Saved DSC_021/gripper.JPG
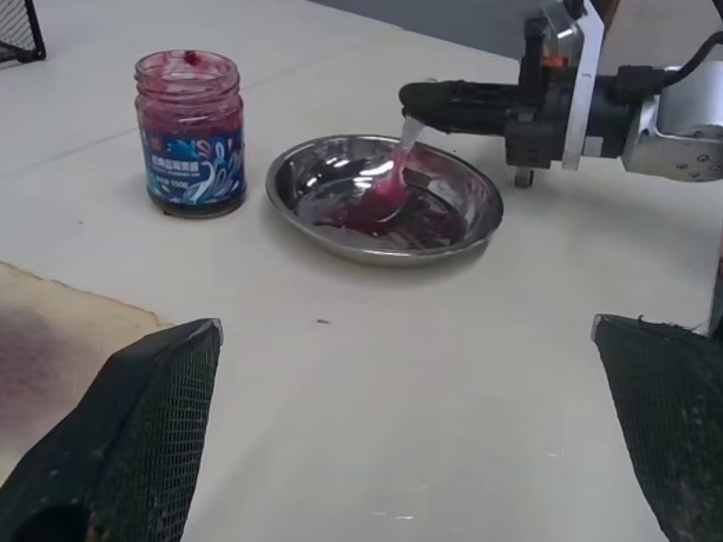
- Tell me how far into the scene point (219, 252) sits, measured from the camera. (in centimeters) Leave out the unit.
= 29.9
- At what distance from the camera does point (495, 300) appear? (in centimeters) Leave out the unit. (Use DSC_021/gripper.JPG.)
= 29.6
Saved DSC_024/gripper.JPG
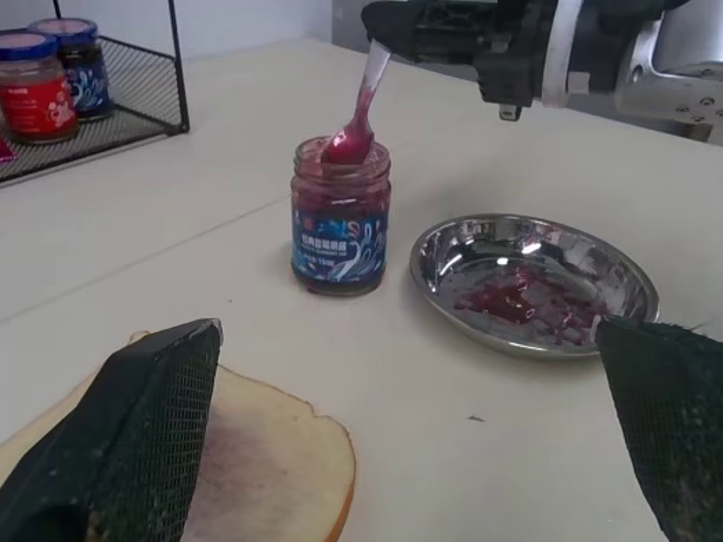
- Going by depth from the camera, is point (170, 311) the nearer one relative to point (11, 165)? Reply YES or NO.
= YES
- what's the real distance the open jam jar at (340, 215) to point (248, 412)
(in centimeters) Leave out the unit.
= 11.8
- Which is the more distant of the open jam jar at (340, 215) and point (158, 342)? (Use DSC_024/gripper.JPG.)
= open jam jar at (340, 215)
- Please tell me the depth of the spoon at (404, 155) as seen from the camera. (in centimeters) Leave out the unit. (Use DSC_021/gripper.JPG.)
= 36.5
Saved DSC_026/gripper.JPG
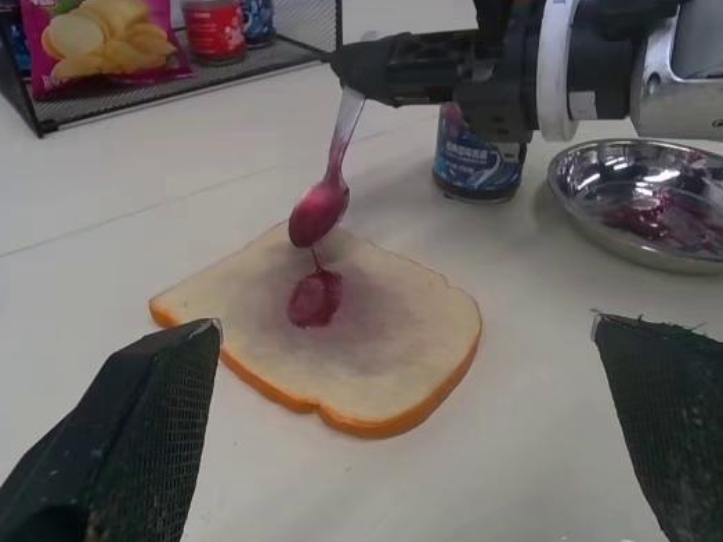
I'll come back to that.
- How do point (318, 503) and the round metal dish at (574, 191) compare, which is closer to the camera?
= point (318, 503)
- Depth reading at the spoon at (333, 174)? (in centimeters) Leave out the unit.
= 27.6
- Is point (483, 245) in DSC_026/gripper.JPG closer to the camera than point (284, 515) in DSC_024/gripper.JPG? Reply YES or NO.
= NO
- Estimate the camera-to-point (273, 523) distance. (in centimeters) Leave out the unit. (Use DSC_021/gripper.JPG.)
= 18.4
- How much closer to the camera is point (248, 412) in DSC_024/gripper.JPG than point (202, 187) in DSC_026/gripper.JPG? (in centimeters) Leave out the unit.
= 12.7
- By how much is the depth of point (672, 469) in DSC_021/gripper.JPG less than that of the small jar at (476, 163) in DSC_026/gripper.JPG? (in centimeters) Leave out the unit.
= 25.5
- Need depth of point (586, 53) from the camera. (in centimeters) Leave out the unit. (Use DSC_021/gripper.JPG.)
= 31.4
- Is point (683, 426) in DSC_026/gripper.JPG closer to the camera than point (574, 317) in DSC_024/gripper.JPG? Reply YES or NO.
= YES
